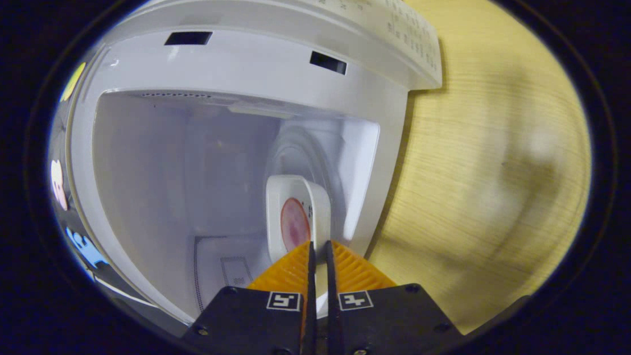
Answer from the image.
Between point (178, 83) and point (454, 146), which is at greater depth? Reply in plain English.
Point (454, 146) is further.

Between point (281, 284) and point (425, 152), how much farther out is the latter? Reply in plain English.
By about 2 inches.

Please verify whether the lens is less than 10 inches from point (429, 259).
yes

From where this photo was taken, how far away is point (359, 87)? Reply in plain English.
4 inches from the camera.

